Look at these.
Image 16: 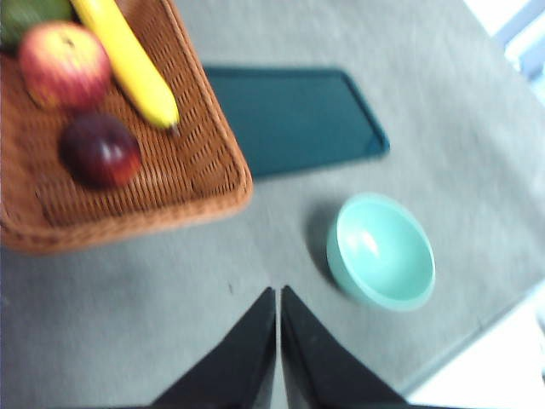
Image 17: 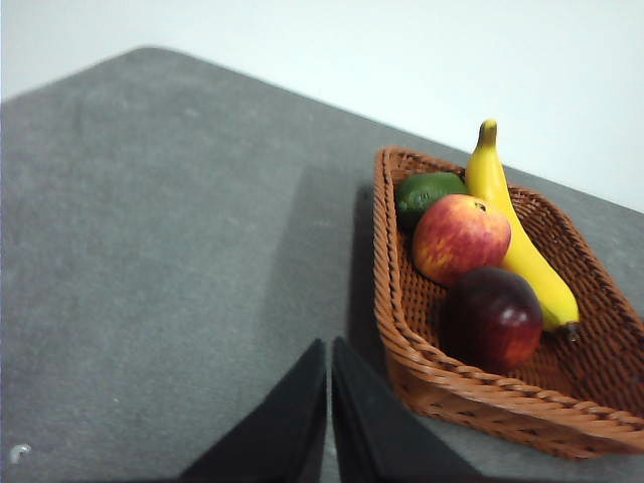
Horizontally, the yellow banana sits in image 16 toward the left.
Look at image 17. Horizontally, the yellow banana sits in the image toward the right.
